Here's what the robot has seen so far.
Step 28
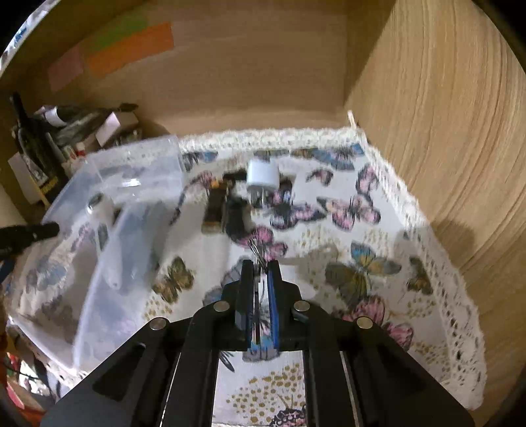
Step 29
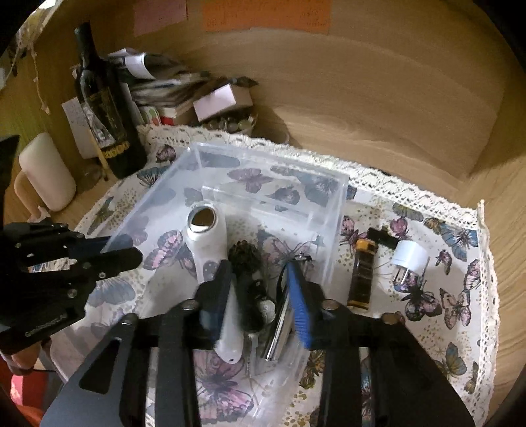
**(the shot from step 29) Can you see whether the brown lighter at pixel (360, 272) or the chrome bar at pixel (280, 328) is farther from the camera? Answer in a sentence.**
That would be the brown lighter.

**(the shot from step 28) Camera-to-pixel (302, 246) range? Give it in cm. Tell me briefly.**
Around 19.5 centimetres.

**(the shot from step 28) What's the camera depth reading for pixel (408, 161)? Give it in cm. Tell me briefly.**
About 17.5 centimetres.

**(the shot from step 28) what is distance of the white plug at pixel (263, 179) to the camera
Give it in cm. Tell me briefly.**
Around 22.5 centimetres.

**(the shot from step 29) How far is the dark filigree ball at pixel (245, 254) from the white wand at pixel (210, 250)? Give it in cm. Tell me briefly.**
About 3.0 centimetres.

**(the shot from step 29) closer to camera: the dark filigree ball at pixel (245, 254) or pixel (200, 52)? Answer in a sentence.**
That would be the dark filigree ball at pixel (245, 254).

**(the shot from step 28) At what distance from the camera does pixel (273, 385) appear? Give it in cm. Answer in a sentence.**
Pixel (273, 385) sits about 11.0 centimetres away.

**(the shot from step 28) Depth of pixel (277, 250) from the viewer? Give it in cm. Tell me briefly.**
Estimated at 19.5 centimetres.

